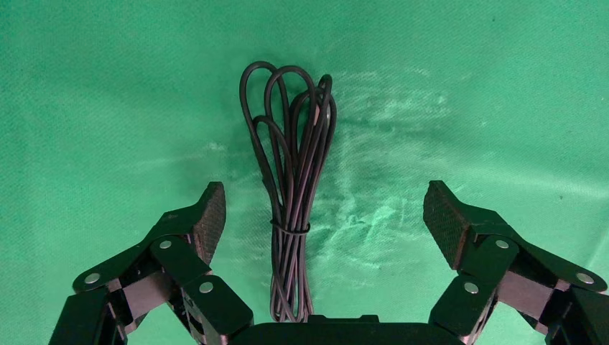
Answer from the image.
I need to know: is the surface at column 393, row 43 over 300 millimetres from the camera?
No
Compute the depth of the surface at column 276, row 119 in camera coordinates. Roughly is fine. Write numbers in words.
One hundred forty-one millimetres
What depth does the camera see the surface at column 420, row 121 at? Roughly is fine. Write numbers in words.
One hundred fifty-two millimetres
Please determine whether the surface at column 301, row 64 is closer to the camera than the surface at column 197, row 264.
No
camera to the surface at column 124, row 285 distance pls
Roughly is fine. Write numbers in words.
Eighty-nine millimetres
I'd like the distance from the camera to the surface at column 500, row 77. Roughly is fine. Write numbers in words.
One hundred fifty millimetres
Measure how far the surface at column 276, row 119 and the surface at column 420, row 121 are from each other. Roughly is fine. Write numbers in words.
Seventy millimetres
